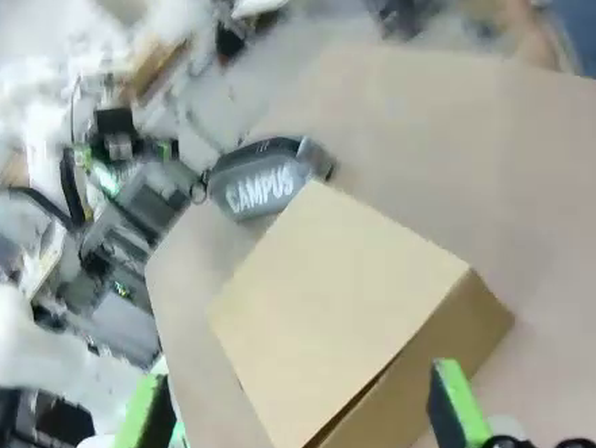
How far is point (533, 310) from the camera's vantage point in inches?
13.50

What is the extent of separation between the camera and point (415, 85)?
63.8 cm

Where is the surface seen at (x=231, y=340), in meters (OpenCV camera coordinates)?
(-0.061, 0.107, 0.440)

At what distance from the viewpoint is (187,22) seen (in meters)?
5.34

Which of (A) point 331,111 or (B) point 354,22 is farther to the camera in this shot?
(B) point 354,22

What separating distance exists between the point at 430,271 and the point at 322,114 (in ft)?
1.65

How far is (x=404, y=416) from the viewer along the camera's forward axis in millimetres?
334

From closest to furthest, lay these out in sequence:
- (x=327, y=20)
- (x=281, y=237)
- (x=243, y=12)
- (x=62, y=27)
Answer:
(x=281, y=237) → (x=243, y=12) → (x=327, y=20) → (x=62, y=27)

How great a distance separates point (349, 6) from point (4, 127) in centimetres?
259.1

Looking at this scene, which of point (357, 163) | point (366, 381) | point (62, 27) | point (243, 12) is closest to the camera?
point (366, 381)

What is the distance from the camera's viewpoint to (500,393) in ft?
1.06

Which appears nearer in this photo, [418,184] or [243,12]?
[418,184]

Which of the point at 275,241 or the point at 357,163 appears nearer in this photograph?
the point at 275,241

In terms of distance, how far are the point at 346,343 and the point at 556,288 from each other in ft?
0.55

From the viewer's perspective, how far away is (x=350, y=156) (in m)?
0.65

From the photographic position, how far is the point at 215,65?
496.7 centimetres

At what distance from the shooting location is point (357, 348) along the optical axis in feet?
1.09

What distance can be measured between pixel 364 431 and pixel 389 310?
0.286 ft

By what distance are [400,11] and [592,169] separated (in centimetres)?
249.6

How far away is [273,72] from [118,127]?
3.27 m

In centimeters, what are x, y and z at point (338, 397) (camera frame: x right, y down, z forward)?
(2.8, 11.6, 31.5)

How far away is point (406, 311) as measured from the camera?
32.2 cm

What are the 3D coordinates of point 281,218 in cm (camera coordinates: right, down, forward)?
(-1.7, -0.6, 50.5)
